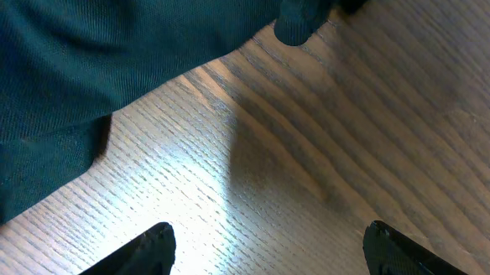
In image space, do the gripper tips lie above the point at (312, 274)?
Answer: yes
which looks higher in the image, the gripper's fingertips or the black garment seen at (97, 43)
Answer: the black garment seen at (97, 43)
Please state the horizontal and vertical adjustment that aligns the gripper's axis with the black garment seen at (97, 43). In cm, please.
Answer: left by 8 cm, then up by 6 cm
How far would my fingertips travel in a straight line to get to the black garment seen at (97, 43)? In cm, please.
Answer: 11 cm
